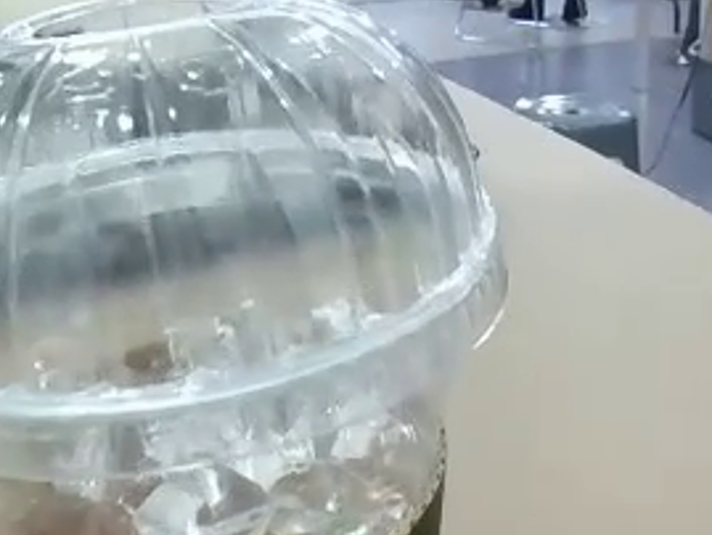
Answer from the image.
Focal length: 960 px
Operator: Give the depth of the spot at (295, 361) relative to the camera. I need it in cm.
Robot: roughly 9.9cm
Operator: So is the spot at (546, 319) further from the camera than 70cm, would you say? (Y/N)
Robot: N
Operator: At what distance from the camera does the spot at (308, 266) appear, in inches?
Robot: roughly 4.1in
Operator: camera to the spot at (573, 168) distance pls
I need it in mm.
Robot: roughly 575mm
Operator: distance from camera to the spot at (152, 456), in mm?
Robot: roughly 96mm
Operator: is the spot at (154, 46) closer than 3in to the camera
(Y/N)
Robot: N
